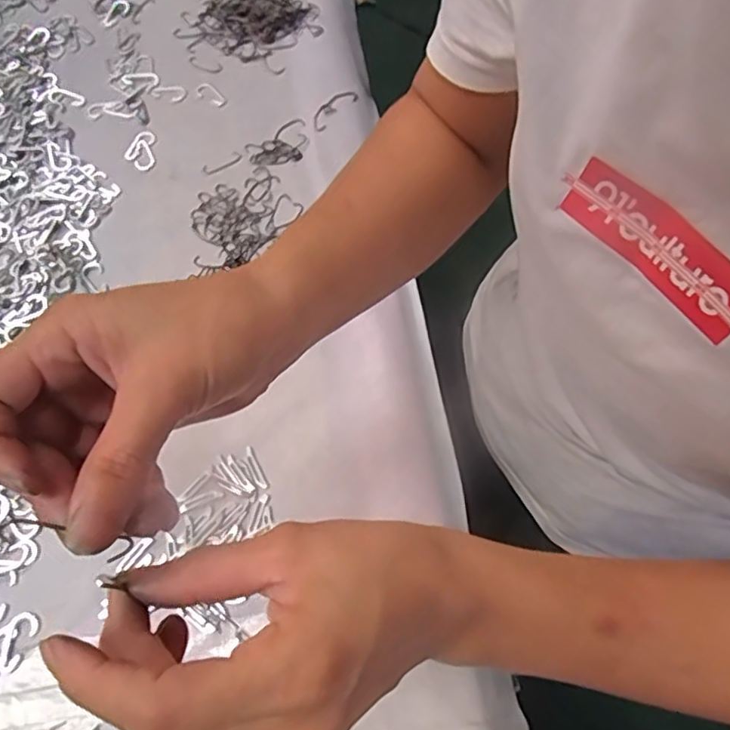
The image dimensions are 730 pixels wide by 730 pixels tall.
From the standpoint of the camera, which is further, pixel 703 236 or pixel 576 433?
pixel 576 433

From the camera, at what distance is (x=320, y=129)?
1.877ft

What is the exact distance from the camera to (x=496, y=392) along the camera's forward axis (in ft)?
1.528

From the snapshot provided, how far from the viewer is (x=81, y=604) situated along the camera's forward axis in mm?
415

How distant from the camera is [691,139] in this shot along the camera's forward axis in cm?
19.3

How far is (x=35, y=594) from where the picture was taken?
41.5cm

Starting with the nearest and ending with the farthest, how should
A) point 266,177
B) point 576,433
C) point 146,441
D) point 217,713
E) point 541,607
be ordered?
1. point 217,713
2. point 146,441
3. point 541,607
4. point 576,433
5. point 266,177

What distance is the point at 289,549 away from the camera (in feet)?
0.664

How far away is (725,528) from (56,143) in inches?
25.32

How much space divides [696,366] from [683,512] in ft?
0.715

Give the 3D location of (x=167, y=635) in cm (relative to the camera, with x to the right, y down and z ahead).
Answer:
(-6.8, 9.3, 20.7)

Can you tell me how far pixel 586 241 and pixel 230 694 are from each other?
20.2cm

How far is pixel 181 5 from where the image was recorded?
65.1cm

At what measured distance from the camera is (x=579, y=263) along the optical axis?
245mm

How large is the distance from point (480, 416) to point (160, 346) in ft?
1.135

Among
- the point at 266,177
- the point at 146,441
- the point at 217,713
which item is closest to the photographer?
the point at 217,713

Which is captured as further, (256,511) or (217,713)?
(256,511)

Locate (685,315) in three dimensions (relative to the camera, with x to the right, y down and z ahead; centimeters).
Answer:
(11.8, -1.8, 22.1)

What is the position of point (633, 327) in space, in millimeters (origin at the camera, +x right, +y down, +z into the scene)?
(107, -15, 239)

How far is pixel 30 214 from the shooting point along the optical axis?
1.770 ft

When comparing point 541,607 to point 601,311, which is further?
point 601,311

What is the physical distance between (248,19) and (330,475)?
49.8 centimetres

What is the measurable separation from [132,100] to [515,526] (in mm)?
554
